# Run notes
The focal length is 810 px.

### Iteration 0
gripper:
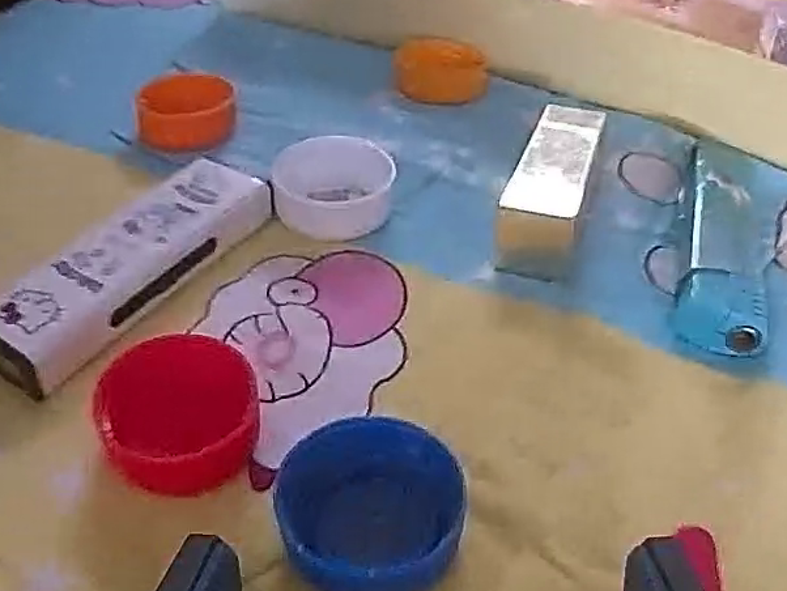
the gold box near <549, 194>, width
0.8 inches

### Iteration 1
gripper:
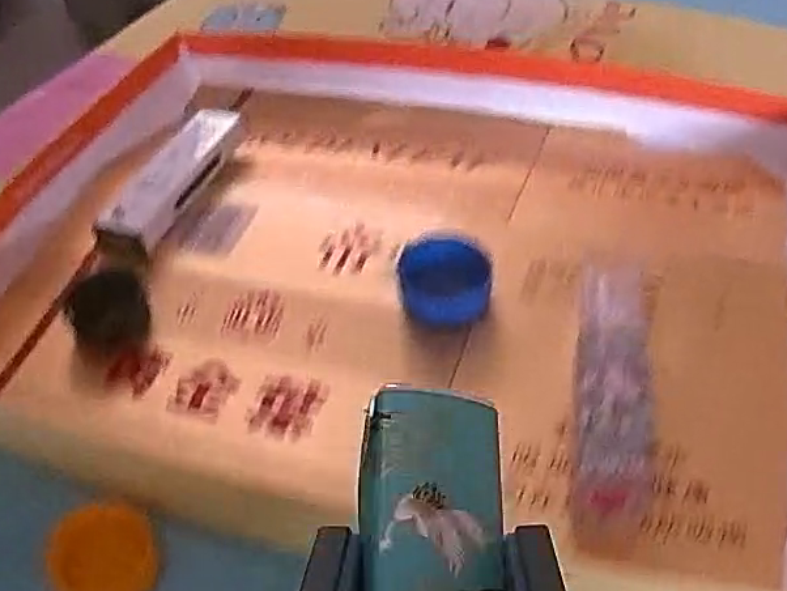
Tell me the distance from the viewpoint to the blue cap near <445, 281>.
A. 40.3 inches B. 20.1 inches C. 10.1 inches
C. 10.1 inches
